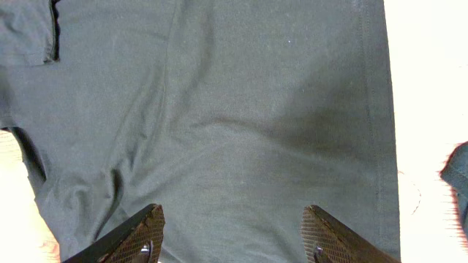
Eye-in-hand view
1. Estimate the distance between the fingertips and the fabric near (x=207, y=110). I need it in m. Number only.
0.205
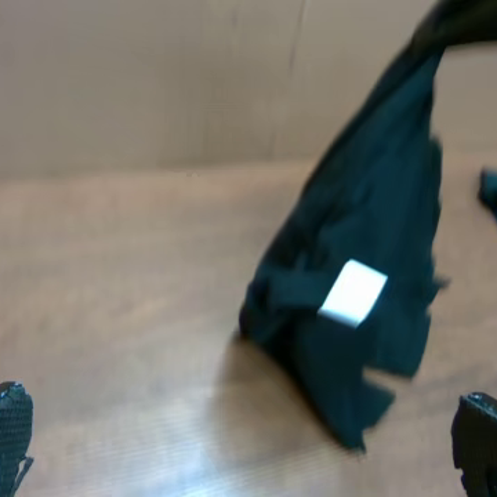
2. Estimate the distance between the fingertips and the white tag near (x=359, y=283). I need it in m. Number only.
0.268
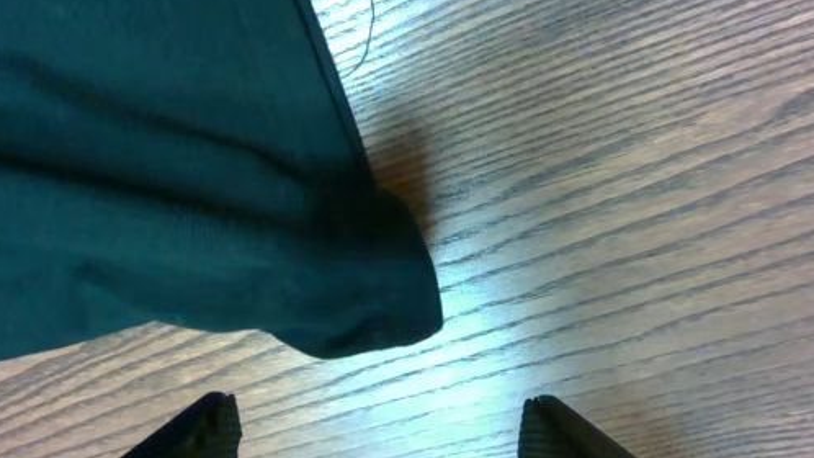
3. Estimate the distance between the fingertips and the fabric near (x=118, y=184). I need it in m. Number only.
0.126
